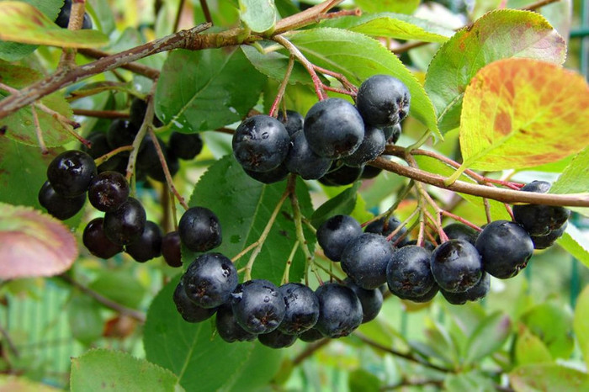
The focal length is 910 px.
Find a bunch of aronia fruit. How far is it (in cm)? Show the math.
Pixel: (325, 135)
Edge pixels: (239, 162), (407, 110)
Span in pixels = √((407 − 239)² + (162 − 110)²) = 176 px
Actual span ≈ 3.5 cm
Depth = focal length × actual span / span in pixels = 910 × 3.5 / 176 = 18.1 cm
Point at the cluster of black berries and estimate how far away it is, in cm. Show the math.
Pixel: (443, 259)
Edge pixels: (327, 256), (562, 231)
Span in pixels = √((562 − 327)² + (256 − 231)²) = 236 px
Actual span ≈ 4.8 cm
Depth = focal length × actual span / span in pixels = 910 × 4.8 / 236 = 18.5 cm
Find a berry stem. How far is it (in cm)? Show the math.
Pixel: (262, 237)
Edge pixels: (243, 280), (289, 187)
Span in pixels = √((289 − 243)² + (280 − 187)²) = 104 px
Actual span ≈ 2.4 cm
Depth = focal length × actual span / span in pixels = 910 × 2.4 / 104 = 21.0 cm
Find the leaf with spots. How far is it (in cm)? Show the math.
Pixel: (485, 51)
Edge pixels: (428, 92), (544, 19)
Span in pixels = √((544 − 428)² + (92 − 19)²) = 137 px
Actual span ≈ 3.0 cm
Depth = focal length × actual span / span in pixels = 910 × 3.0 / 137 = 19.9 cm
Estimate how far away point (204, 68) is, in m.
0.227
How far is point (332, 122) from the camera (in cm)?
17.4
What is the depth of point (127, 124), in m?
0.238
